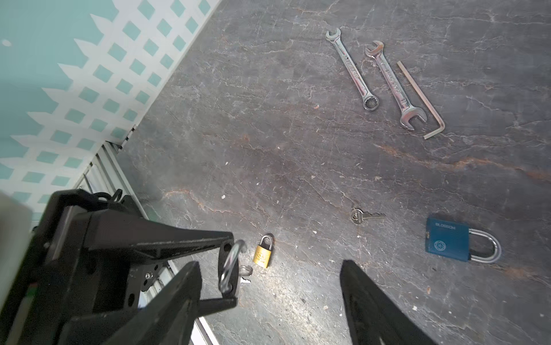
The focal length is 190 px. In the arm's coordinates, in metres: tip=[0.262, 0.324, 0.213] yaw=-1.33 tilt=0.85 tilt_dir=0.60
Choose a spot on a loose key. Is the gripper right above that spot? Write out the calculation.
Loose key: at (362, 216)
Spot straight below the gripper: (323, 247)
Error right in the picture ≈ 0.057 m
Error up in the picture ≈ 0.038 m
Picture right, in the arm's axes = (cos(yaw), sin(yaw)) = (cos(-1.33), sin(-1.33)) = (0.238, -0.971)
Picture up, in the arm's axes = (-sin(yaw), cos(yaw)) = (0.971, 0.238)
Move = error right × picture right + error up × picture up = 0.057 × (0.238, -0.971) + 0.038 × (0.971, 0.238) = (0.050, -0.046) m
Goal = tip + move = (0.262, 0.324) + (0.050, -0.046) = (0.312, 0.278) m
Length of the move = √(0.050² + (-0.046)²) = 0.068 m
Lined up (within 0.02 m)? 0.068 ≥ 0.02, so no
